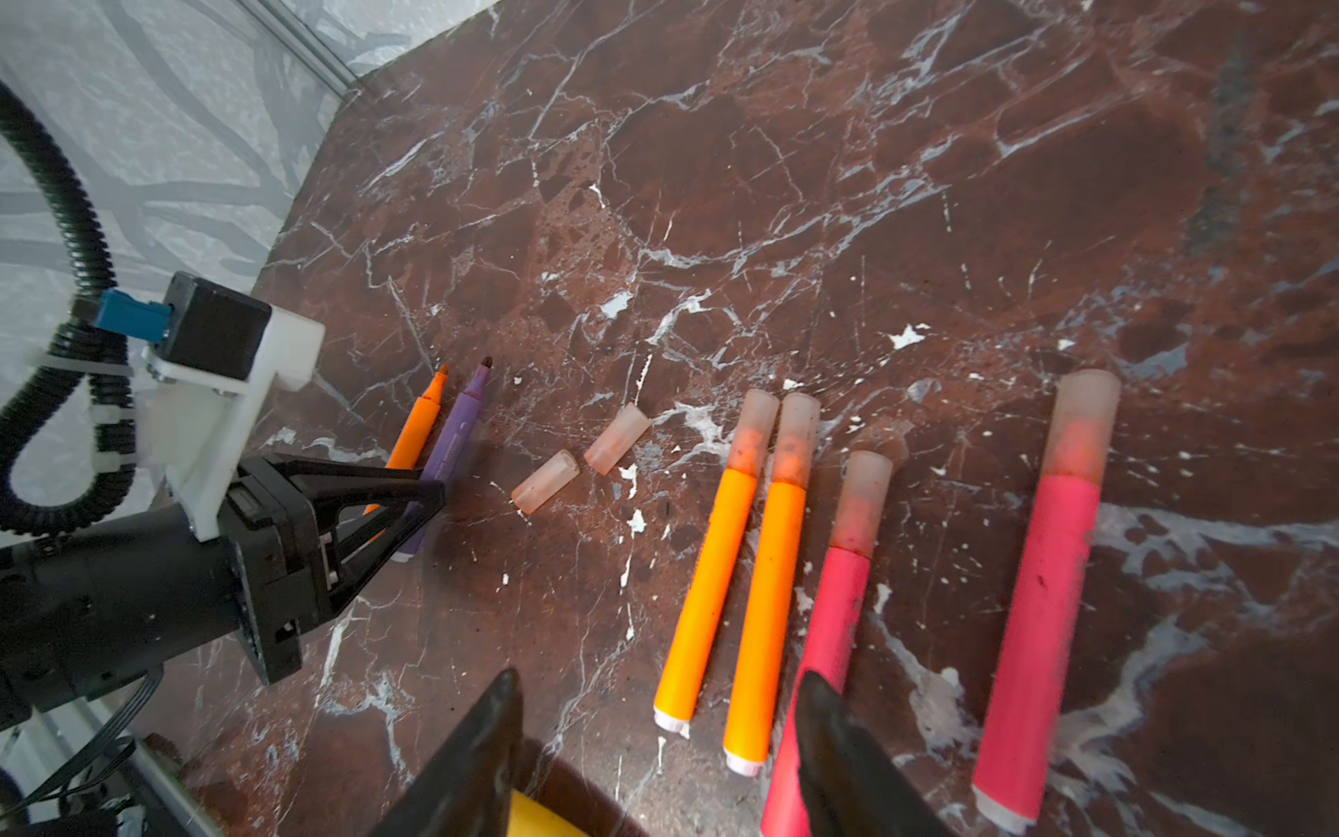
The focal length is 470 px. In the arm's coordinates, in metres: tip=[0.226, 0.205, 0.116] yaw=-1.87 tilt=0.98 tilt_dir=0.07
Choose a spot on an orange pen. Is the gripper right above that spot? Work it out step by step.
Orange pen: at (797, 434)
Spot straight below the gripper: (771, 671)
Offset right in the picture ~ 0.021 m
Offset up in the picture ~ 0.083 m
Picture right, in the arm's axes = (cos(yaw), sin(yaw)) = (cos(-1.87), sin(-1.87)) = (-0.295, -0.956)
Picture up, in the arm's axes = (-sin(yaw), cos(yaw)) = (0.956, -0.295)
Move = offset right * picture right + offset up * picture up = 0.021 * (-0.295, -0.956) + 0.083 * (0.956, -0.295) = (0.073, -0.045) m
New position = tip + move = (0.226, 0.205) + (0.073, -0.045) = (0.299, 0.160) m
Length of the move = sqrt(0.073**2 + (-0.045)**2) = 0.086 m
Lined up (within 0.02 m)? 0.086 >= 0.02, so no
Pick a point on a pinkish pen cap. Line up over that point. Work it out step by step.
Pinkish pen cap: at (630, 423)
Spot straight below the gripper: (771, 671)
Offset right in the picture ~ -0.059 m
Offset up in the picture ~ 0.104 m
Picture right, in the arm's axes = (cos(yaw), sin(yaw)) = (cos(-1.87), sin(-1.87)) = (-0.295, -0.956)
Picture up, in the arm's axes = (-sin(yaw), cos(yaw)) = (0.956, -0.295)
Move = offset right * picture right + offset up * picture up = -0.059 * (-0.295, -0.956) + 0.104 * (0.956, -0.295) = (0.117, 0.026) m
New position = tip + move = (0.226, 0.205) + (0.117, 0.026) = (0.343, 0.231) m
Length of the move = sqrt(0.117**2 + 0.026**2) = 0.120 m
Lined up before the move (within 0.02 m)? 0.120 >= 0.02, so no
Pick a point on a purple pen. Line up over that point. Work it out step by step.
Purple pen: at (457, 428)
Spot straight below the gripper: (771, 671)
Offset right in the picture ~ -0.178 m
Offset up in the picture ~ 0.124 m
Picture right, in the arm's axes = (cos(yaw), sin(yaw)) = (cos(-1.87), sin(-1.87)) = (-0.295, -0.956)
Picture up, in the arm's axes = (-sin(yaw), cos(yaw)) = (0.956, -0.295)
Move = offset right * picture right + offset up * picture up = -0.178 * (-0.295, -0.956) + 0.124 * (0.956, -0.295) = (0.171, 0.134) m
New position = tip + move = (0.226, 0.205) + (0.171, 0.134) = (0.397, 0.339) m
Length of the move = sqrt(0.171**2 + 0.134**2) = 0.217 m
Lined up before the move (within 0.02 m)? 0.217 >= 0.02, so no
